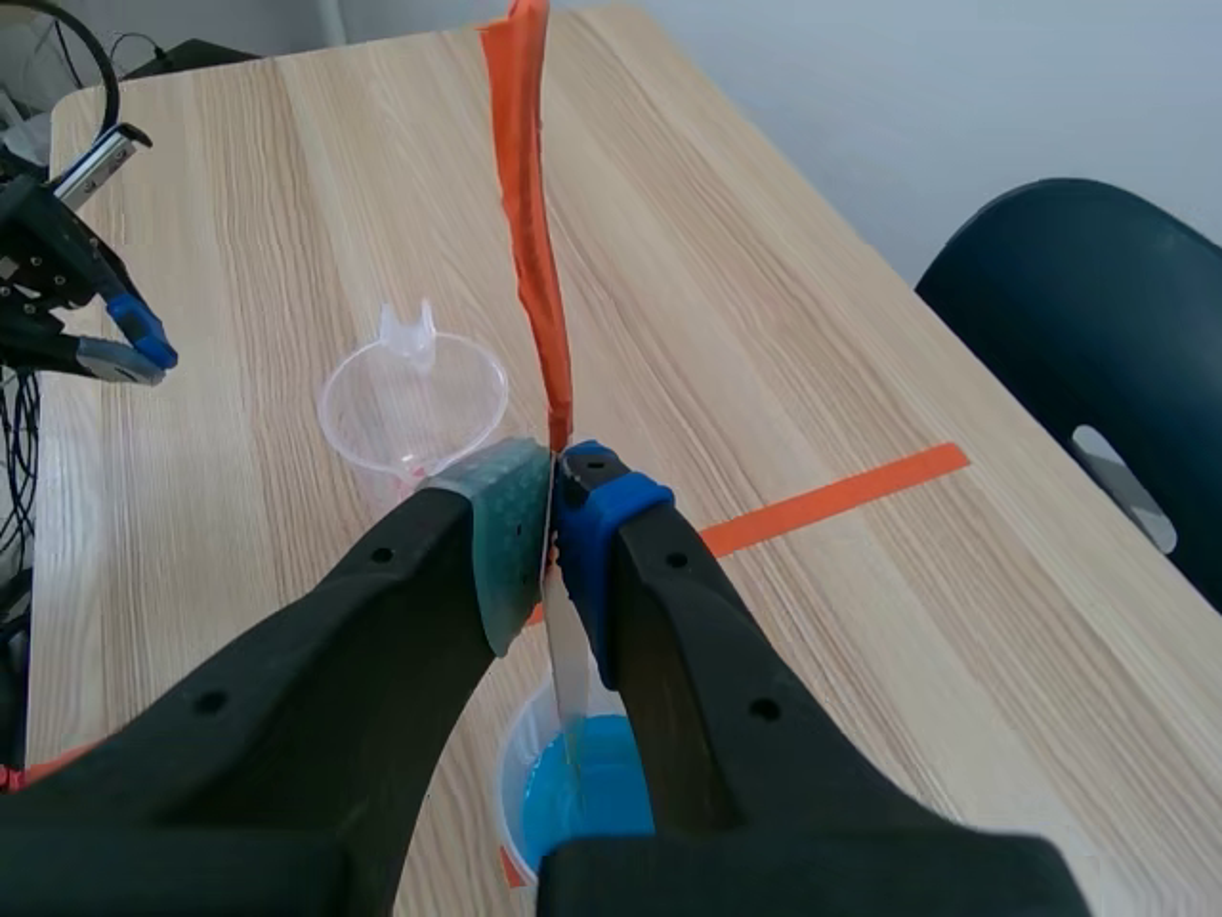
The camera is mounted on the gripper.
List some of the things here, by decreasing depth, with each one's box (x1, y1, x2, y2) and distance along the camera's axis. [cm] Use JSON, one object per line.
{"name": "dark chair", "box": [916, 180, 1222, 609], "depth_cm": 52.3}
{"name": "clear plastic cup", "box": [317, 302, 508, 510], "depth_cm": 42.9}
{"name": "cup with blue liquid", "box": [496, 676, 653, 886], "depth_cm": 32.6}
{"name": "clear plastic cup", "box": [493, 665, 626, 894], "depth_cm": 31.1}
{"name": "orange tape", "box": [481, 0, 573, 453], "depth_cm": 9.7}

